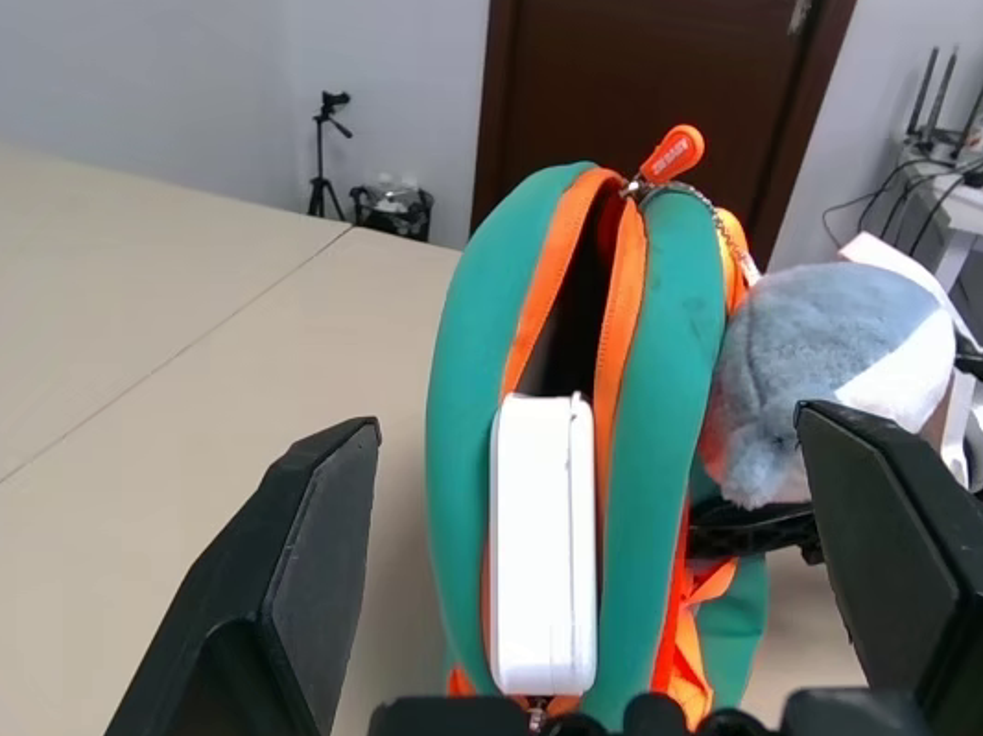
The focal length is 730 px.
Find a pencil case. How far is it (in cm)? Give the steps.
Location: (543, 543)
Edges: (540, 397), (540, 696)
Size in the image = 696 - 397 = 299 px
True size: about 8.4 cm
Distance = focal length * true size / size in the image = 730 * 8.4 / 299 = 20.5 cm
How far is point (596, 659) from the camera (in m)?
0.21
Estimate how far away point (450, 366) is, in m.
0.22
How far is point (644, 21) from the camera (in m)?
2.08
